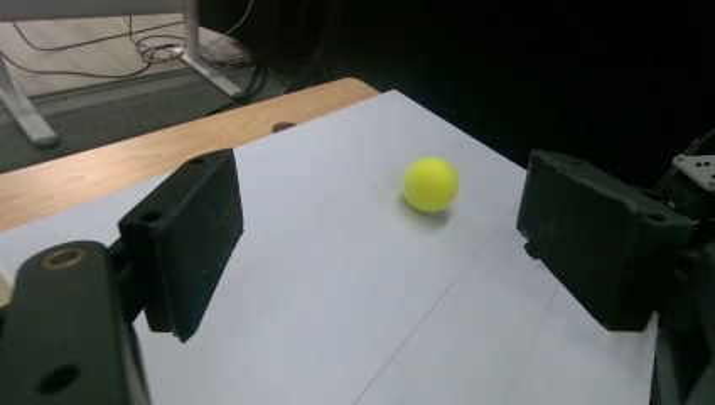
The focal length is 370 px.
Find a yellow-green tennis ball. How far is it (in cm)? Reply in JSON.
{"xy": [430, 186], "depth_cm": 41.8}
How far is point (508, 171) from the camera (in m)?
0.592
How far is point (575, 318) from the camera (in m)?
0.395
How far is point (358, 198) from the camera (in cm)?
44.9
